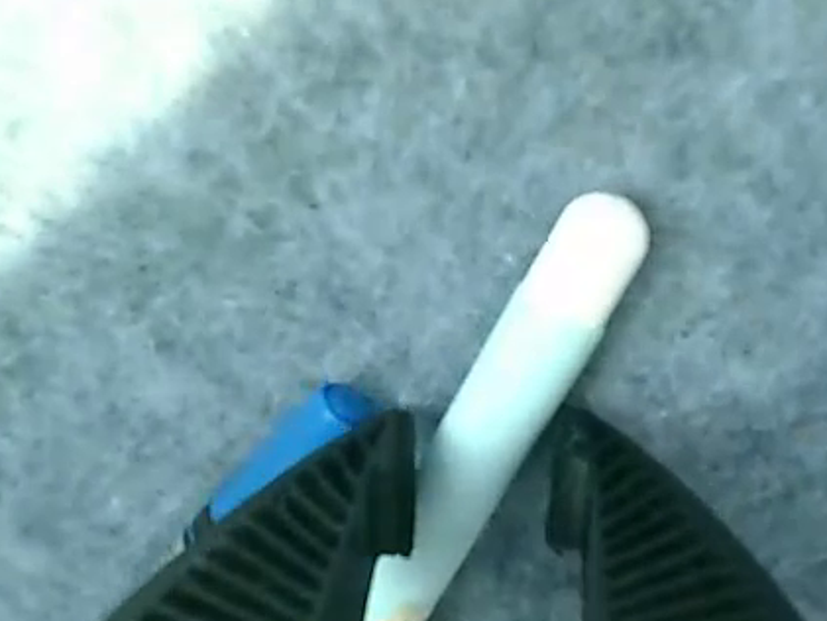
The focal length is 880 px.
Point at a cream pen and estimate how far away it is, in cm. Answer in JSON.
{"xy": [543, 313], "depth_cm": 10.8}
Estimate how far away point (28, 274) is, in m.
0.116
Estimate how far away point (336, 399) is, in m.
0.118
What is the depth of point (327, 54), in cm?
10.4
